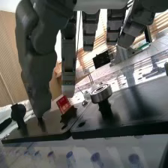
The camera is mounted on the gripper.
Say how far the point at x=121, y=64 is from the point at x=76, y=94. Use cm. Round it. about 20 cm
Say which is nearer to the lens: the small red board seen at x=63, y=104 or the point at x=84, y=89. the small red board seen at x=63, y=104
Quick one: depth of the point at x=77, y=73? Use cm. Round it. about 312 cm
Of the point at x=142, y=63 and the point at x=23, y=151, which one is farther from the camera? the point at x=142, y=63
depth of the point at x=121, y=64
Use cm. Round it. about 38 cm
